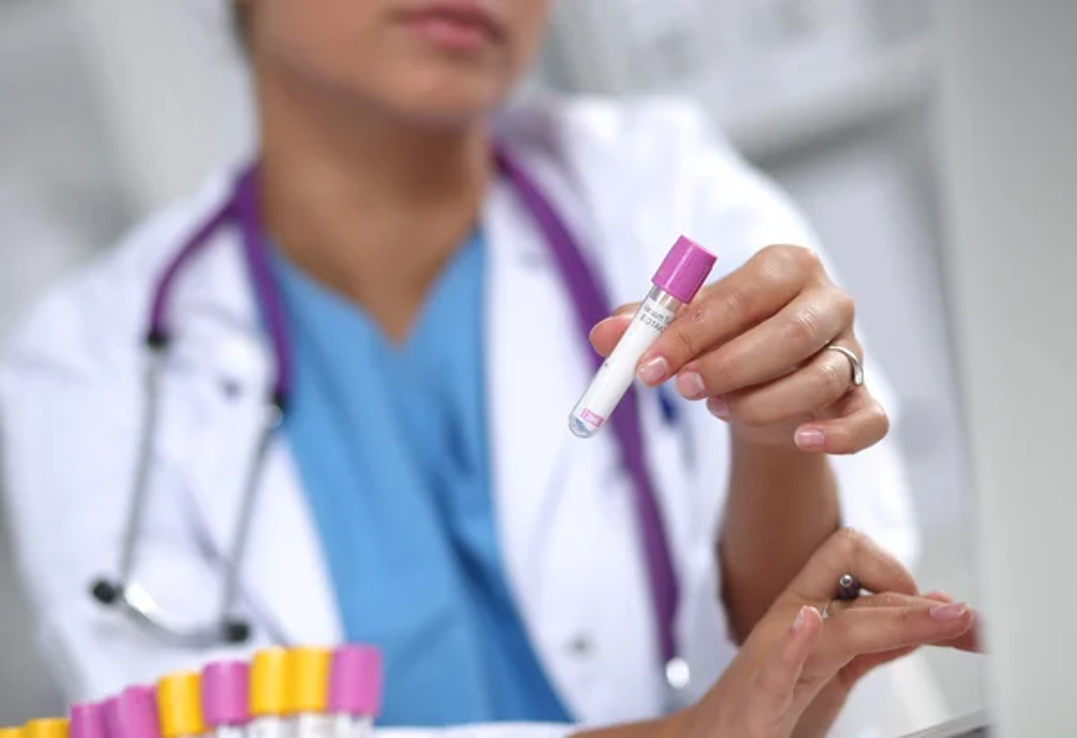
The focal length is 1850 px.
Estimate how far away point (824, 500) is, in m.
0.73
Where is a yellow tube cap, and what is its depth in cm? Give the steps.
Position in the image: (307, 679)
Endpoints: (304, 711), (311, 649)
Apparent size = √((311 − 304)² + (711 − 649)²) = 62 px
Real size ≈ 2.4 cm
Distance = focal length × real size / apparent size = 1850 × 2.4 / 62 = 71.6 cm
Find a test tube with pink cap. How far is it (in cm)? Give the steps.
Position in the image: (643, 333)
Endpoints: (577, 435), (699, 245)
Apparent size = √((699 − 577)² + (435 − 245)²) = 226 px
Real size ≈ 8.1 cm
Distance = focal length × real size / apparent size = 1850 × 8.1 / 226 = 66.3 cm
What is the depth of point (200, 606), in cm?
98.1
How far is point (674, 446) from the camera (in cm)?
92.3
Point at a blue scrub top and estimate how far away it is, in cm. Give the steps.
Position in the image: (411, 498)
Endpoints: (279, 254), (465, 720)
Apparent size = √((465 − 279)² + (720 − 254)²) = 502 px
Real size ≈ 27.8 cm
Distance = focal length × real size / apparent size = 1850 × 27.8 / 502 = 102.5 cm
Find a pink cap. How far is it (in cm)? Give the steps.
Position in the image: (356, 681)
Endpoints: (354, 715), (358, 645)
Apparent size = √((358 − 354)² + (715 − 645)²) = 70 px
Real size ≈ 2.7 cm
Distance = focal length × real size / apparent size = 1850 × 2.7 / 70 = 71.4 cm
